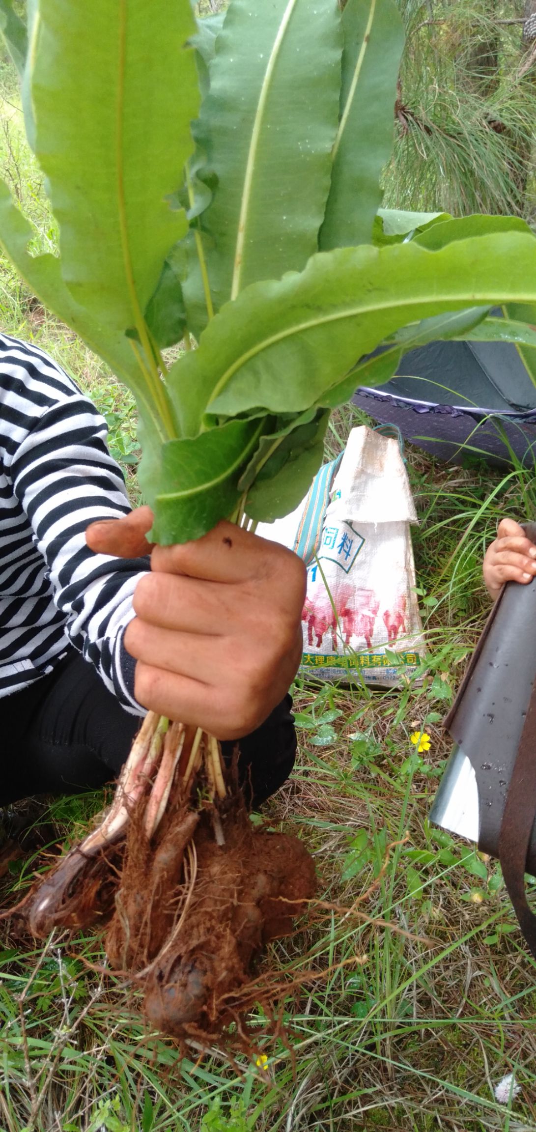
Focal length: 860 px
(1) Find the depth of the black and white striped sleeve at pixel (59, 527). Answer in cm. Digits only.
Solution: 62.0
